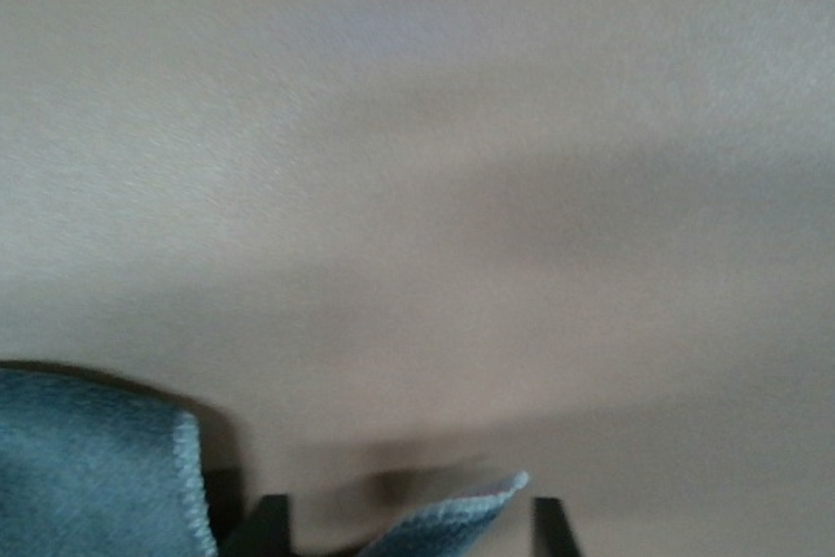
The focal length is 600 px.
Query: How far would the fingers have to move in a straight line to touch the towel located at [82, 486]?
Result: About 3.7 in
